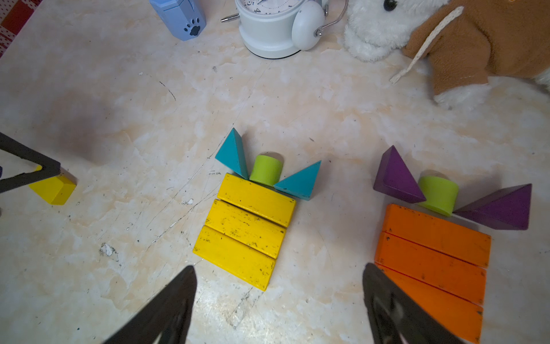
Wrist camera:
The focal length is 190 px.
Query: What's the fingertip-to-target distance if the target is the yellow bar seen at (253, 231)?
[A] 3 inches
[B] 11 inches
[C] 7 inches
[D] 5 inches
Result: [D]
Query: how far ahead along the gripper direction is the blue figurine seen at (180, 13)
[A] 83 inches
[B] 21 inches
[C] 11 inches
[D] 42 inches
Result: [C]
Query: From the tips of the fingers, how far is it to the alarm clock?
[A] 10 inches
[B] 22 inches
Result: [A]
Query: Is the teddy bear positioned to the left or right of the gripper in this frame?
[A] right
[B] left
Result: [A]
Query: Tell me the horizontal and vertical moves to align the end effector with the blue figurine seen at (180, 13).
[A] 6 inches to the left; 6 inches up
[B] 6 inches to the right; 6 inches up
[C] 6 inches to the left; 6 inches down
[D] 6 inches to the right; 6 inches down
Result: [A]
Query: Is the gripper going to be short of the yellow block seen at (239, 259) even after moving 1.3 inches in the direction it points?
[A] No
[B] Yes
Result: [B]
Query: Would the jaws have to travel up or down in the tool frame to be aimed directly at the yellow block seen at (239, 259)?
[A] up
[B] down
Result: [B]
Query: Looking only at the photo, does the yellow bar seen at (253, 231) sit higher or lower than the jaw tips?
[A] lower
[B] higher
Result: [B]
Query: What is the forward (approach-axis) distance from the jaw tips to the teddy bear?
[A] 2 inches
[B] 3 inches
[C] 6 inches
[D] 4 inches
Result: [C]
